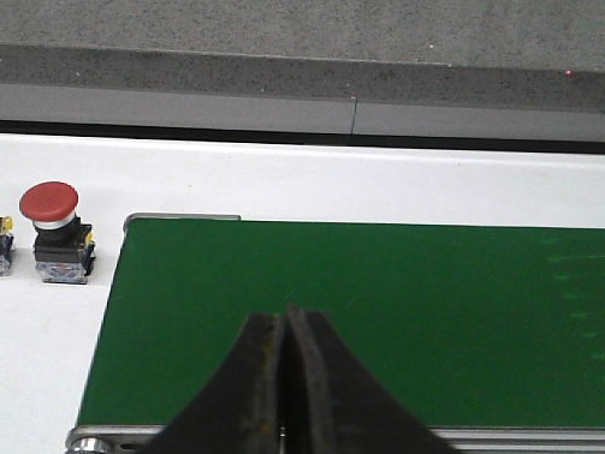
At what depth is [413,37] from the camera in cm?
55.7

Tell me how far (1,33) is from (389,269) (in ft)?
1.32

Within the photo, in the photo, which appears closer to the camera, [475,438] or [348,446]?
[348,446]

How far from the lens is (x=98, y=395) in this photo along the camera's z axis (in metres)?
0.31

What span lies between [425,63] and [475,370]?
29.4 cm

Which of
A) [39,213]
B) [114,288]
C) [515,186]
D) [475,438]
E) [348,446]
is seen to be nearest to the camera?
[348,446]

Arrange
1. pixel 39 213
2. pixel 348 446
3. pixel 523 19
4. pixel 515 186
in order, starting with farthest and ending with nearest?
1. pixel 523 19
2. pixel 515 186
3. pixel 39 213
4. pixel 348 446

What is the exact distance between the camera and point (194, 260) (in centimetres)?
37.8

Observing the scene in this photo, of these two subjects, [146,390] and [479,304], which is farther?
[479,304]

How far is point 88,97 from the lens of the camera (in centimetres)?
55.0

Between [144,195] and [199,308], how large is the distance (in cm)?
20.1

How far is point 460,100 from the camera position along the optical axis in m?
0.55

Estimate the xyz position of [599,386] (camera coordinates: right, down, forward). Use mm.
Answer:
(161, 87, 332)

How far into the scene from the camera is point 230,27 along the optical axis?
1.808ft

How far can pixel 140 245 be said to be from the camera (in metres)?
0.38

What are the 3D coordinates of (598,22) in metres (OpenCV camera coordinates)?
(0.295, -0.205, 0.601)

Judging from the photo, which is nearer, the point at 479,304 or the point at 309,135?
the point at 479,304

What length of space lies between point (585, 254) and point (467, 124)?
0.22 m

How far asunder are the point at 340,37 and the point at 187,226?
258 mm

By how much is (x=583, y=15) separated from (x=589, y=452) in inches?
18.27

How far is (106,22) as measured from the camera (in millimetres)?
543

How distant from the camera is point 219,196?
52.5 centimetres

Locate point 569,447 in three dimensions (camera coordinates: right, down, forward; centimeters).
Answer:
(13.9, 11.5, 31.8)
